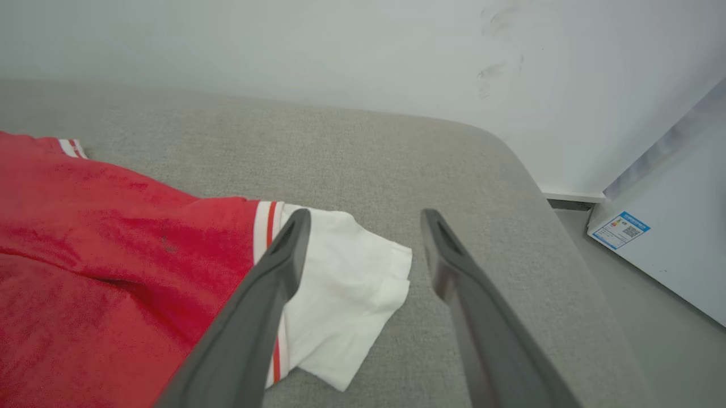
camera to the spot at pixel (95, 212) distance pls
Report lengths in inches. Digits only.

6.8

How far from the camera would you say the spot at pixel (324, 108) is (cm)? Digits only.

38.4

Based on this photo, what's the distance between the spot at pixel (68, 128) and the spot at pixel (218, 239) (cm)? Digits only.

25.0

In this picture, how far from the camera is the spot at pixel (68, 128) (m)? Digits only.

0.269

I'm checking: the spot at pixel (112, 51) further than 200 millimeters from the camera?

yes

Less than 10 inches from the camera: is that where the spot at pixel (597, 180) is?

no

